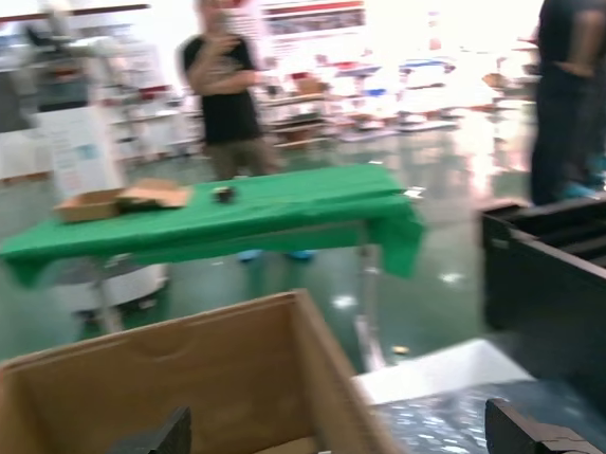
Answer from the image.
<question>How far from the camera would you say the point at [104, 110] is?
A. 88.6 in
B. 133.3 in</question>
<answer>A</answer>
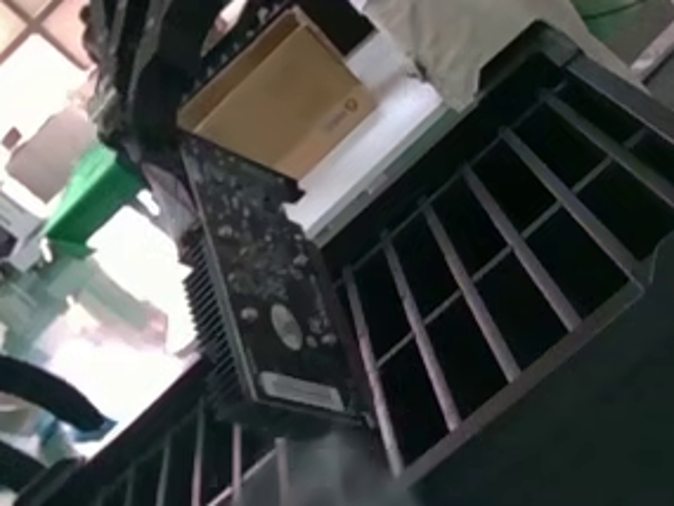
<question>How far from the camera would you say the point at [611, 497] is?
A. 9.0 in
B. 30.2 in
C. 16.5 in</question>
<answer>C</answer>
